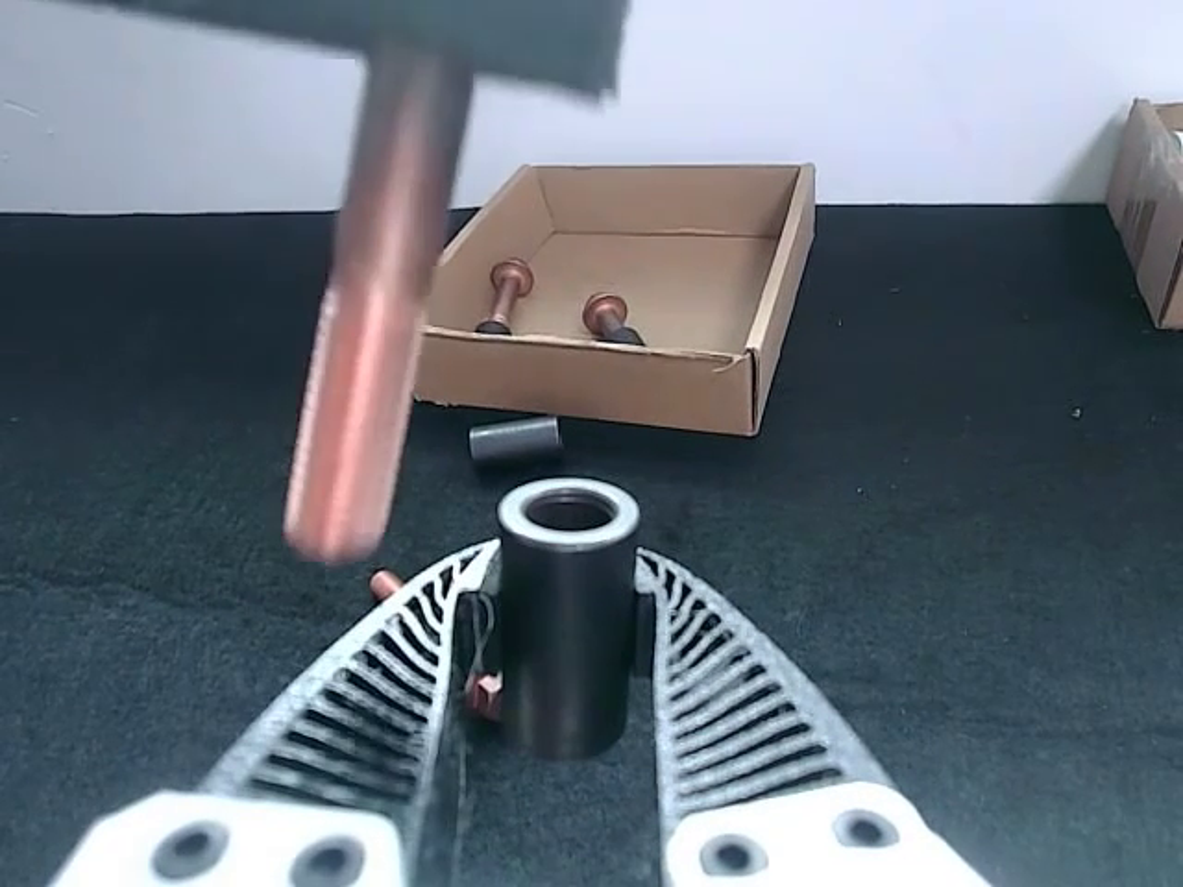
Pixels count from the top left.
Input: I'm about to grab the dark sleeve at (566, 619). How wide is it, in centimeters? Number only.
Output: 2.0
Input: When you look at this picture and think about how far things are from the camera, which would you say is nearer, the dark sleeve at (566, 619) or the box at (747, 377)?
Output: dark sleeve
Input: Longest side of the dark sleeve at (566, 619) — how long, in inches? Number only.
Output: 1.6
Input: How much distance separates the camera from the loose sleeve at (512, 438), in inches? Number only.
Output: 12.7
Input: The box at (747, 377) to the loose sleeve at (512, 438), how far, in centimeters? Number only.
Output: 9.2
